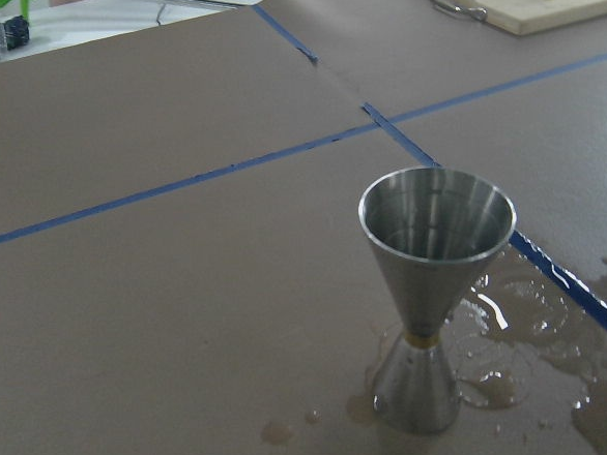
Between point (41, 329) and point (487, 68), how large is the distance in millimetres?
442

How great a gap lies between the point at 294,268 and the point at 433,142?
0.169 m

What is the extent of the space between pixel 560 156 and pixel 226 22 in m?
0.481

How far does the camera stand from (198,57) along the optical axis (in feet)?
1.886

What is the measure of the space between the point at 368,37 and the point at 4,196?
16.24 inches

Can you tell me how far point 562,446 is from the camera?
205 mm

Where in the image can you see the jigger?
[431,291]

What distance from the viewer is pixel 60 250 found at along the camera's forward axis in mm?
339

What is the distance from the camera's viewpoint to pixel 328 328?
0.265m

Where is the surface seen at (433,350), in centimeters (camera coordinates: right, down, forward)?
(5.6, 5.2, 20.5)

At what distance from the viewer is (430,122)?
41.0 cm

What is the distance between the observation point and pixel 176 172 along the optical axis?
396 mm

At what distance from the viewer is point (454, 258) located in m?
0.175

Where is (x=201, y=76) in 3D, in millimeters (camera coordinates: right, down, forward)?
(-112, -167, 533)

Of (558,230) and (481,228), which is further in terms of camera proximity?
(558,230)

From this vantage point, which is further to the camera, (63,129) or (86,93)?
(86,93)

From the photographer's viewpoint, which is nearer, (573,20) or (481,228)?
(481,228)

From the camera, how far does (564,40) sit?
0.503 meters
